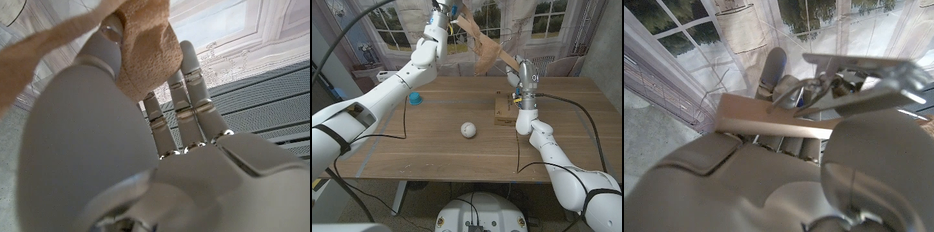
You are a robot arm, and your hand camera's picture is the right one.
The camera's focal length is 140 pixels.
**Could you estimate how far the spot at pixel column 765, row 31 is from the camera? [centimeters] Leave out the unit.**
45.0

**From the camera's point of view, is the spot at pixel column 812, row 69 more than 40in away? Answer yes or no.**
No.

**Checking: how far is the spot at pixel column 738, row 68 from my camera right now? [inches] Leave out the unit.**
21.4

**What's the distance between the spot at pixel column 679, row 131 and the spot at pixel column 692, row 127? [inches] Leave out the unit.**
5.9

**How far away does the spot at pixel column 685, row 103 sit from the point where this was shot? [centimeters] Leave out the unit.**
66.1

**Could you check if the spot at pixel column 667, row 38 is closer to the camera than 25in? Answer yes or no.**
Yes.

